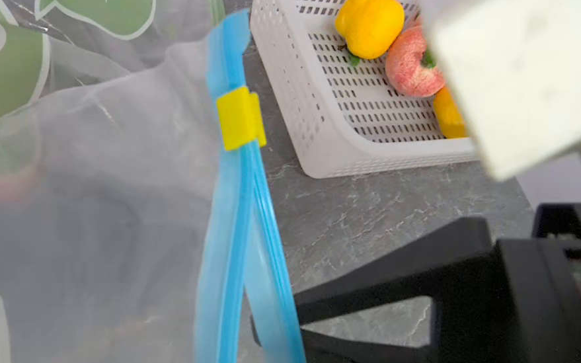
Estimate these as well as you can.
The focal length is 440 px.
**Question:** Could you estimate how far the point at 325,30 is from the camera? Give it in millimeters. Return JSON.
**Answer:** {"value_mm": 576}

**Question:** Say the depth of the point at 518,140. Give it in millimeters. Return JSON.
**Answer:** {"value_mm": 73}

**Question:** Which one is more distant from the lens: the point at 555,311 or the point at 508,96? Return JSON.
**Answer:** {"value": "point at 555,311"}

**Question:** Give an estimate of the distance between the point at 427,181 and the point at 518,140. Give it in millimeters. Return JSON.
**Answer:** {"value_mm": 485}

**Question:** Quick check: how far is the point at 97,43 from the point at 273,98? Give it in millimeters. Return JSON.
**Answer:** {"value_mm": 204}

